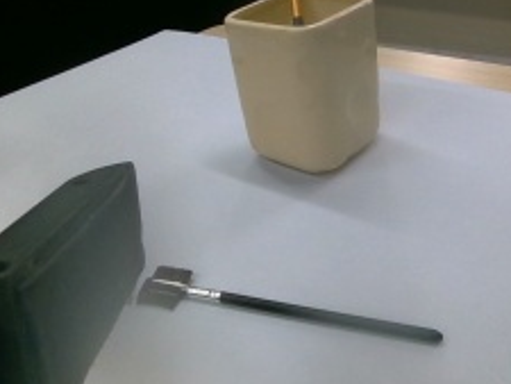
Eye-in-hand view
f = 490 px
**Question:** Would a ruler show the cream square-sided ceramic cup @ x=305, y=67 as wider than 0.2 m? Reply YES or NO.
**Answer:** NO

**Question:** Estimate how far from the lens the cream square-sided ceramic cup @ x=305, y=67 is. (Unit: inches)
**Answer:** 12.0 in

